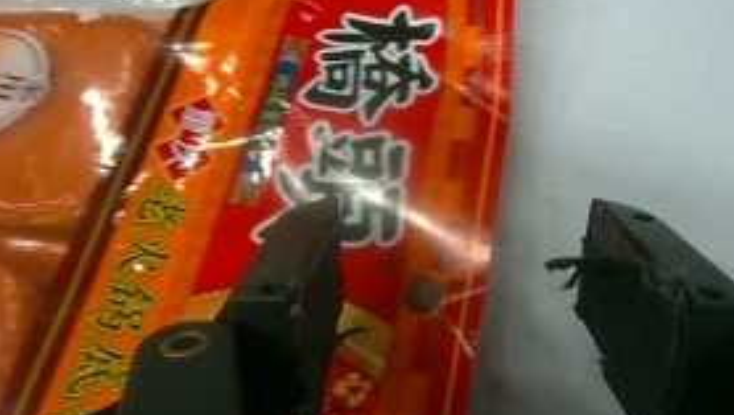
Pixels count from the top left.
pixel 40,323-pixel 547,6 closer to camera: Pixel 40,323.
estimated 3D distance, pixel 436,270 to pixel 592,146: 2.1 in.
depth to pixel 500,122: 5.0 in.
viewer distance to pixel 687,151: 5.2 in.
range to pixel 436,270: 4.6 in.
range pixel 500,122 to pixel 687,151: 1.9 in.
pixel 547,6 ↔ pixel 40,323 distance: 5.8 in.
